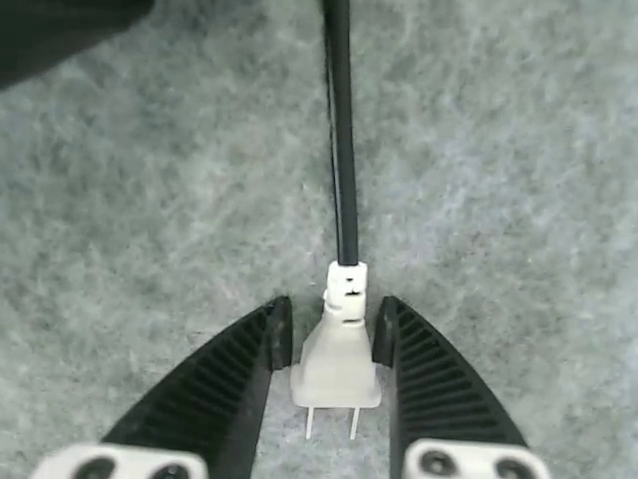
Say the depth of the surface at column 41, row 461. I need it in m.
Estimated at 0.134 meters.

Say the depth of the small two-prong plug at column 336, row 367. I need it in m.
Estimated at 0.117 meters.

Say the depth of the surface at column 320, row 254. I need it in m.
Estimated at 0.115 meters.

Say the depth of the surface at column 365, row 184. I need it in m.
Estimated at 0.109 meters.

